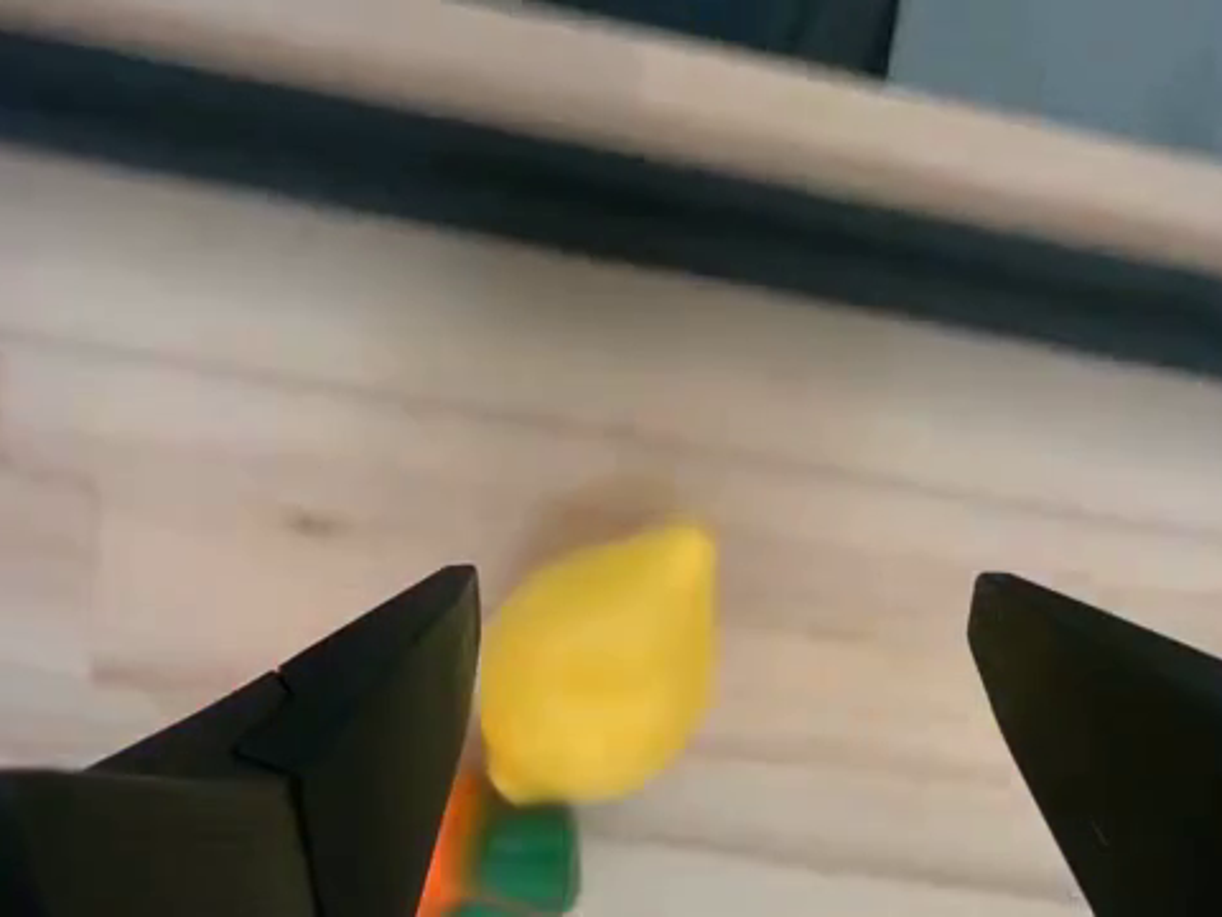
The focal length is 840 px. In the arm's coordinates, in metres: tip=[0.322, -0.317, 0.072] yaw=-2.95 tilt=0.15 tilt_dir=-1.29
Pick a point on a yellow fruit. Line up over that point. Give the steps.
Yellow fruit: at (602, 635)
Where the gripper would land: (692, 487)
Gap right in the image ≈ -0.017 m
Gap up in the image ≈ -0.019 m
Image right, in the arm's axes = (cos(yaw), sin(yaw)) = (cos(-2.95), sin(-2.95)) = (-0.982, -0.190)
Image up, in the arm's axes = (-sin(yaw), cos(yaw)) = (0.190, -0.982)
Move = gap right · image right + gap up · image up = -0.017 · (-0.982, -0.190) + (-0.019) · (0.190, -0.982) = (0.013, 0.022) m
New position = tip + move = (0.322, -0.317) + (0.013, 0.022) = (0.335, -0.295) m
Length of the move = √(0.013² + 0.022²) = 0.026 m
Already lined up (within 0.02 m)? 0.026 ≥ 0.02, so no
